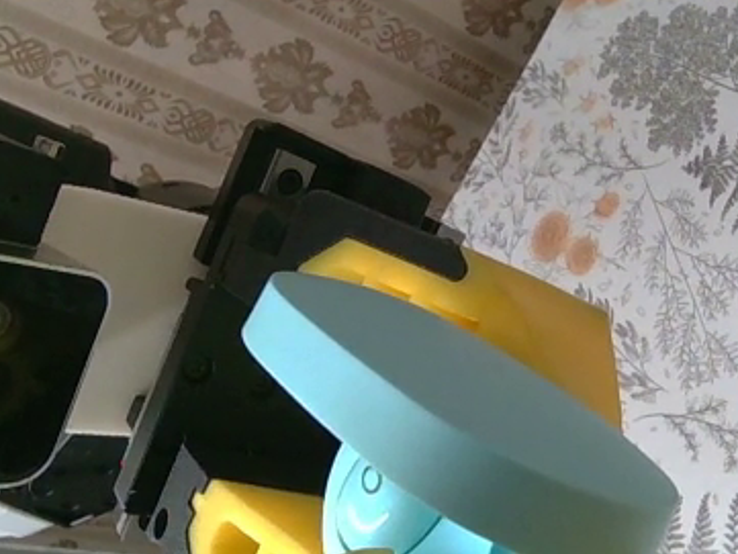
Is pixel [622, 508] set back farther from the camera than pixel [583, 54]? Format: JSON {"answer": false}
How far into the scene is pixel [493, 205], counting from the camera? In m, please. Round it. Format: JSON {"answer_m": 0.66}
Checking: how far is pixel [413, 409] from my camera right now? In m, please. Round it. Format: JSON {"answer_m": 0.08}
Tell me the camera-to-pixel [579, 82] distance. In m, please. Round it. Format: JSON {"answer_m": 0.61}
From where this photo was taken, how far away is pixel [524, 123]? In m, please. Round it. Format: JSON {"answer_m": 0.65}
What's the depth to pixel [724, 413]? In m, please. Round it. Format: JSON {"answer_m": 0.42}
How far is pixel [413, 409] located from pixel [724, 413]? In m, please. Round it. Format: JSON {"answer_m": 0.40}
